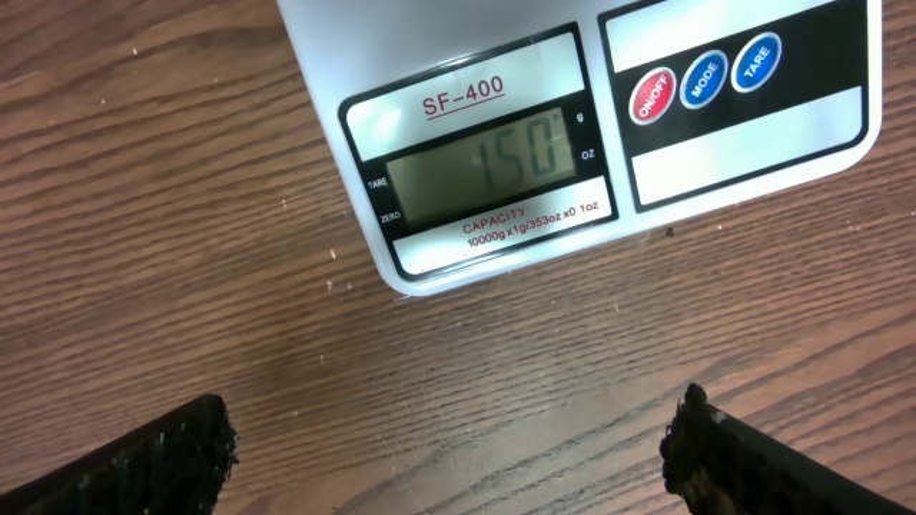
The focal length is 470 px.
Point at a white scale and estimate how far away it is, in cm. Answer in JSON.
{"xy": [473, 215], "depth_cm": 13.8}
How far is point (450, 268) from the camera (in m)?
0.143
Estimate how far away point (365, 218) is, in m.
0.138
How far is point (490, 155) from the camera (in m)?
0.132
